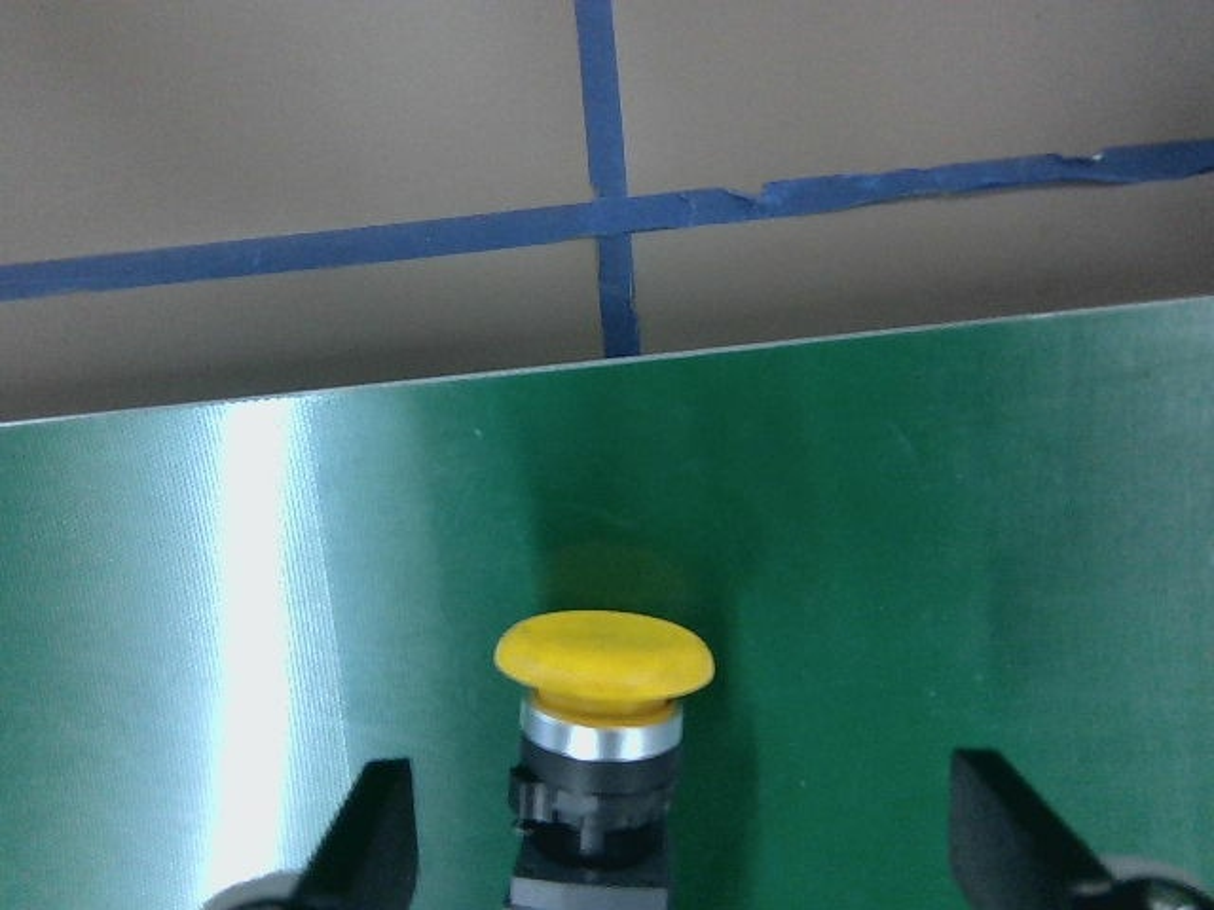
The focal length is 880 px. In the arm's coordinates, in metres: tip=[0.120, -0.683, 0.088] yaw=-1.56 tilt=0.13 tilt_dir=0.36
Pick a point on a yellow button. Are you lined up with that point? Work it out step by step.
Yellow button: pixel (602, 692)
Where the gripper would land: (675, 771)
Gap right in the picture ≈ -0.013 m
Gap up in the picture ≈ 0.016 m
Picture right, in the arm's axes = (cos(yaw), sin(yaw)) = (cos(-1.56), sin(-1.56)) = (0.011, -1.000)
Picture up, in the arm's axes = (-sin(yaw), cos(yaw)) = (1.000, 0.011)
Move = gap right × picture right + gap up × picture up = -0.013 × (0.011, -1.000) + 0.016 × (1.000, 0.011) = (0.016, 0.013) m
Target = tip + move = (0.120, -0.683) + (0.016, 0.013) = (0.136, -0.670) m
Distance to move = √(0.016² + 0.013²) = 0.021 m
Lined up (within 0.02 m)? 0.021 ≥ 0.02, so no
